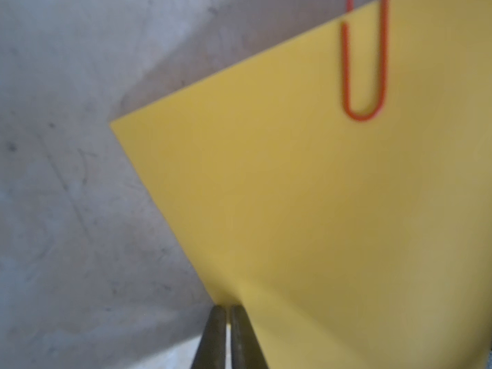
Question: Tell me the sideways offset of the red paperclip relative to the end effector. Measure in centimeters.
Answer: right: 4.6

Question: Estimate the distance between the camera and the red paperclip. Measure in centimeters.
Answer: 7.8

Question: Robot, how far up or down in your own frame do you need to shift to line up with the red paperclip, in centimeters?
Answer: up: 7.2

